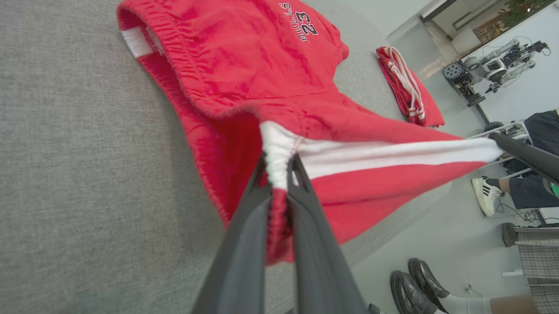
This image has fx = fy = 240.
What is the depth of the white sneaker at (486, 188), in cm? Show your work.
True size: about 26.5 cm
Opposite edges: (482, 177), (494, 210)
Apparent size = sqrt((494 - 482)^2 + (210 - 177)^2) = 35 px
Depth = focal length * true size / apparent size = 240 * 26.5 / 35 = 181.7 cm
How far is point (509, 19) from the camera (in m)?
3.301
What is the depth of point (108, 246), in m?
0.131
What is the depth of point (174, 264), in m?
0.150
